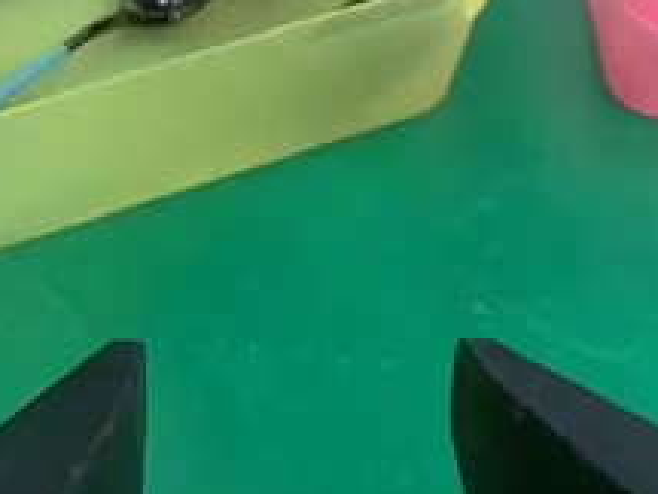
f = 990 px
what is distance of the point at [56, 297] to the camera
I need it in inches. 12.3 in
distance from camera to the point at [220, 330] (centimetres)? 30.6 cm
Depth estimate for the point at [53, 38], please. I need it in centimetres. 37.5 cm
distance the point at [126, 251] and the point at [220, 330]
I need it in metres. 0.044 m
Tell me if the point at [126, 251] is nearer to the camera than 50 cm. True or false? true
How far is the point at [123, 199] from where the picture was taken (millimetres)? 324 mm
